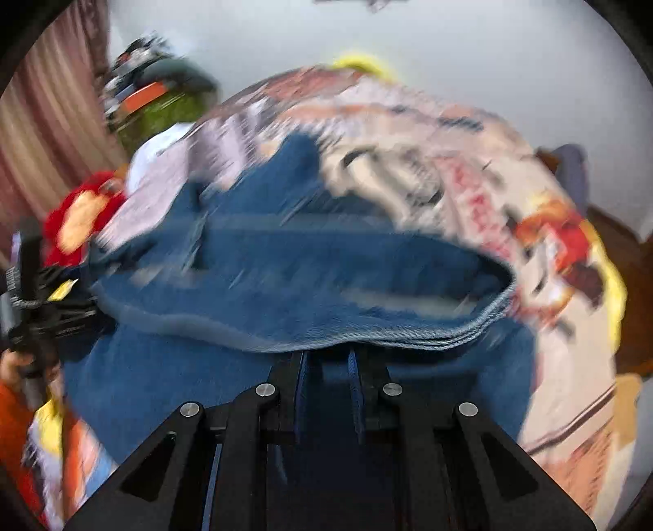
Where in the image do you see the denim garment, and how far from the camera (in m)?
(285, 265), 0.163 m

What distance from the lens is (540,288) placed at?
158 millimetres

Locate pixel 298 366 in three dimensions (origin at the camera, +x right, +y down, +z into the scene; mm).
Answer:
(-12, 36, 96)

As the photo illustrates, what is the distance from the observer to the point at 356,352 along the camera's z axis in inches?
4.28

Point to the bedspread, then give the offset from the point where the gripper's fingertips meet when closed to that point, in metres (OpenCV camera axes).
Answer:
[448,163], offset (0.121, -0.151, 0.088)

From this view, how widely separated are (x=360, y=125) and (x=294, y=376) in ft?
1.12

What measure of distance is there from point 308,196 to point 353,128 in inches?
8.81

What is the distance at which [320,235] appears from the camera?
6.56 inches

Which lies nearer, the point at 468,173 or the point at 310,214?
the point at 310,214

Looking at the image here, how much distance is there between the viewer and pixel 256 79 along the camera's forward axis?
1.04 meters

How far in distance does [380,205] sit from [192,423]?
176 millimetres

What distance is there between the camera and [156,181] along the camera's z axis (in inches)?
14.40

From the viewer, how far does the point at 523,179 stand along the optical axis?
9.11 inches

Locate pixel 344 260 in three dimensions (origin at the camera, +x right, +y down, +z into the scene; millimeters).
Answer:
(10, -10, 163)

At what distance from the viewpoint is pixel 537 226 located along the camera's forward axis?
19.1 cm

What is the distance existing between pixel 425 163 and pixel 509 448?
0.742ft

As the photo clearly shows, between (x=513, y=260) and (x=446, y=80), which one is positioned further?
(x=446, y=80)

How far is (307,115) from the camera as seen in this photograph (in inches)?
13.15
